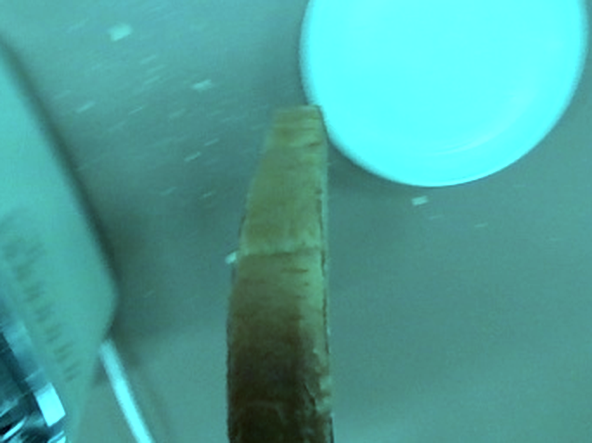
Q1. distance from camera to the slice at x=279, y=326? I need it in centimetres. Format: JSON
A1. {"value_cm": 12.6}

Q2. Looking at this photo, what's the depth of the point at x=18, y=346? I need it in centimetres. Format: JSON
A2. {"value_cm": 34.1}

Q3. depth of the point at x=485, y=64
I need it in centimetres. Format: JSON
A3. {"value_cm": 48.2}

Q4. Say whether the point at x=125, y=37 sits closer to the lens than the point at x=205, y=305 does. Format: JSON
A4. {"value": true}

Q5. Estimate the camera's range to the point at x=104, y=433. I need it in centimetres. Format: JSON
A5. {"value_cm": 57.0}

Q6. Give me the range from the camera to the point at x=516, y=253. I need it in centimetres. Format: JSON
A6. {"value_cm": 54.8}

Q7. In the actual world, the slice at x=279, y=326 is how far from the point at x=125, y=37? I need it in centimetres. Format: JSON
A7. {"value_cm": 38.0}

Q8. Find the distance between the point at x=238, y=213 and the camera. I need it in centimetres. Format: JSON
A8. {"value_cm": 51.3}

